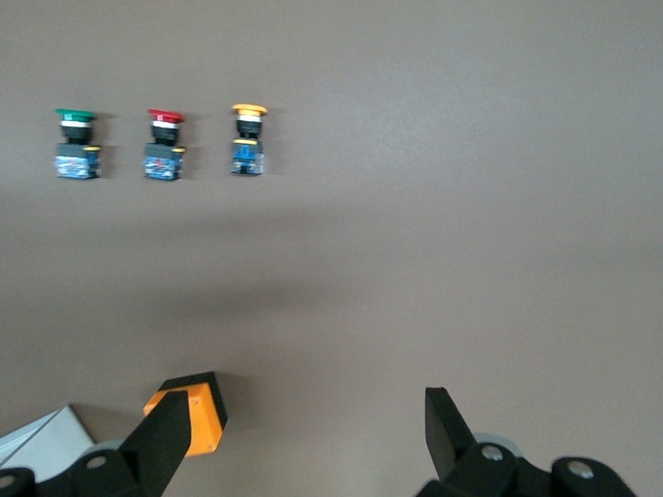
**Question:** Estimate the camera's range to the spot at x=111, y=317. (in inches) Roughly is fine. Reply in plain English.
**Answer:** The spot at x=111, y=317 appears at a camera distance of 21 in.

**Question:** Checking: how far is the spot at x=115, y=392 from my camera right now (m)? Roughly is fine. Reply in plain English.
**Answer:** The distance between the lens and the spot at x=115, y=392 is 0.55 m.

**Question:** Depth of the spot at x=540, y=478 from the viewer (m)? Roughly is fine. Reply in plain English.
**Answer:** The range from the camera to the spot at x=540, y=478 is 0.10 m.

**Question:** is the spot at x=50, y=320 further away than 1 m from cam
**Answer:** No.

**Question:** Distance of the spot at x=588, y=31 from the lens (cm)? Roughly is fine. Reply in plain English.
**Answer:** The spot at x=588, y=31 appears at a camera distance of 46 cm.

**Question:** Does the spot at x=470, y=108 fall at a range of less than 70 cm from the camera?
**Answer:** Yes.

